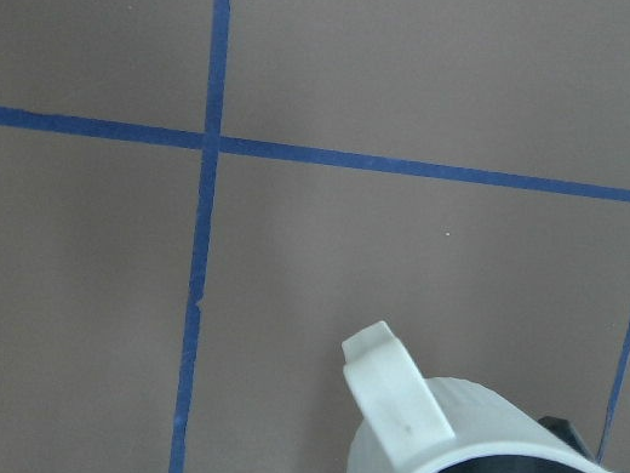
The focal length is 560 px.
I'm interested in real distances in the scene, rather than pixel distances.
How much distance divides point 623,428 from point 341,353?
317 mm

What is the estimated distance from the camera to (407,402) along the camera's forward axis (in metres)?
0.172

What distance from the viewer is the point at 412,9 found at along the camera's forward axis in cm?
37.0

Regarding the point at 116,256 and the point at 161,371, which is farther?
the point at 161,371

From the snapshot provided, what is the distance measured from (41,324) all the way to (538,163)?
1.192 feet

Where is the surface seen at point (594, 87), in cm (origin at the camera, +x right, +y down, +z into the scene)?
(21.5, -11.5, 43.2)

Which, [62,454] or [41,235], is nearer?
[41,235]

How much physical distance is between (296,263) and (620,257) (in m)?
0.294

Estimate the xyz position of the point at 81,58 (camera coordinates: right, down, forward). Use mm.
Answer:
(-128, -98, 313)

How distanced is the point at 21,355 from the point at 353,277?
21.5 cm

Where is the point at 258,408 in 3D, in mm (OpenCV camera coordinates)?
(-40, 121, 395)

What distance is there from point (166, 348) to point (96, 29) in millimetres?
194

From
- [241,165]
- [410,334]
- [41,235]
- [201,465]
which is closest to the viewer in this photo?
[41,235]

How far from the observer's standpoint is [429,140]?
0.395 m

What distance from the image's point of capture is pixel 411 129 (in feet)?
1.274

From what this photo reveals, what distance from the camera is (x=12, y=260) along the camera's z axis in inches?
12.69

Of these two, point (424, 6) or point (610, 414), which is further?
point (610, 414)

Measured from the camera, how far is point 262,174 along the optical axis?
36.0 cm

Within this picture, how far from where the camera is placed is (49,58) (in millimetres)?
308

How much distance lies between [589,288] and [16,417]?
0.442m

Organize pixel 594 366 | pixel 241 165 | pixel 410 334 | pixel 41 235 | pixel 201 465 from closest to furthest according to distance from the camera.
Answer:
pixel 41 235, pixel 241 165, pixel 201 465, pixel 410 334, pixel 594 366

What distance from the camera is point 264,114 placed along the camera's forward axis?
13.89 inches

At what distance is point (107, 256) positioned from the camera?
339mm
